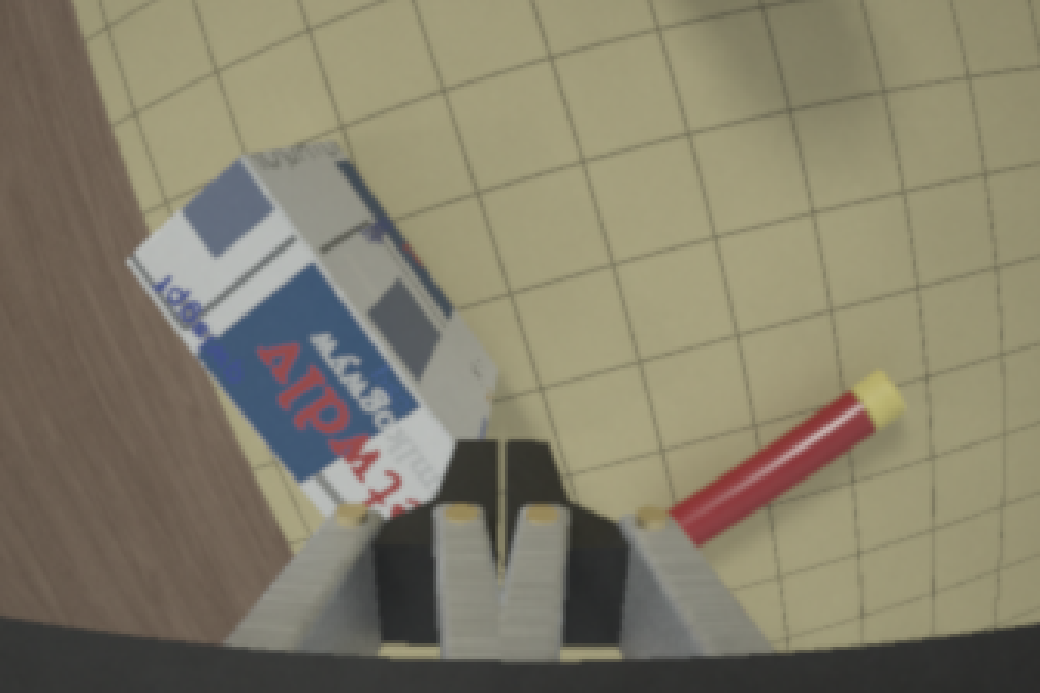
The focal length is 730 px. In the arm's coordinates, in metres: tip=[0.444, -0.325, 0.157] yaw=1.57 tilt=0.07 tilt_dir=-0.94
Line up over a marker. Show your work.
Marker: at (787, 459)
Spot straight below the gripper: (523, 321)
Error right in the image ~ 0.089 m
Error up in the image ~ -0.038 m
Image right, in the arm's axes = (cos(yaw), sin(yaw)) = (cos(1.57), sin(1.57)) = (0.001, 1.000)
Image up, in the arm's axes = (-sin(yaw), cos(yaw)) = (-1.000, 0.001)
Move = error right * image right + error up * image up = 0.089 * (0.001, 1.000) + (-0.038) * (-1.000, 0.001) = (0.038, 0.089) m
New position = tip + move = (0.444, -0.325) + (0.038, 0.089) = (0.482, -0.236) m
Distance to move = sqrt(0.038**2 + 0.089**2) = 0.097 m
Lined up to begin with (within 0.02 m)? 0.097 >= 0.02, so no
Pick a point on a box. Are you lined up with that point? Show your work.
Box: at (323, 326)
Spot straight below the gripper: (523, 321)
Error right in the image ~ -0.042 m
Error up in the image ~ 0.019 m
Image right, in the arm's axes = (cos(yaw), sin(yaw)) = (cos(1.57), sin(1.57)) = (0.001, 1.000)
Image up, in the arm's axes = (-sin(yaw), cos(yaw)) = (-1.000, 0.001)
Move = error right * image right + error up * image up = -0.042 * (0.001, 1.000) + 0.019 * (-1.000, 0.001) = (-0.019, -0.042) m
New position = tip + move = (0.444, -0.325) + (-0.019, -0.042) = (0.425, -0.367) m
Distance to move = sqrt((-0.019)**2 + (-0.042)**2) = 0.046 m
Lined up (within 0.02 m)? 0.046 >= 0.02, so no
